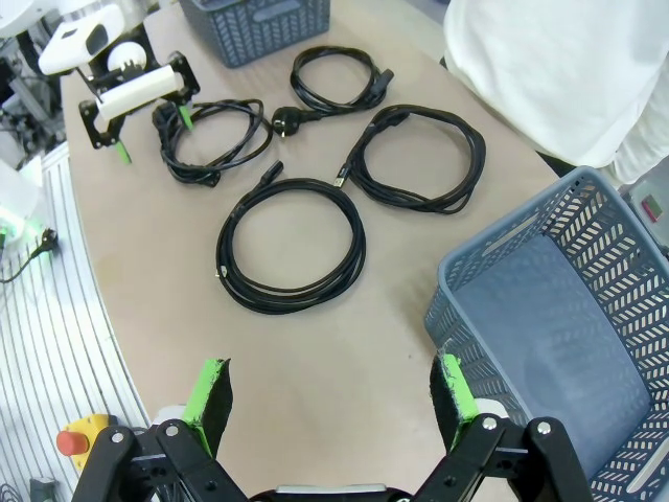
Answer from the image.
Please give distance of pixel (275,48) from pixel (138,113). I need it in cm. Roughly is fine.
=> 25 centimetres or so.
distance camera pixel (187,196)
I need it in cm. Roughly is fine.
=> The camera is 46 centimetres from pixel (187,196).
which of pixel (633,113) and pixel (138,113) does the camera see from farther away
=> The more distant is pixel (138,113).
What's the camera's distance to pixel (563,356)? I need it in cm. Roughly is fine.
=> 36 centimetres or so.
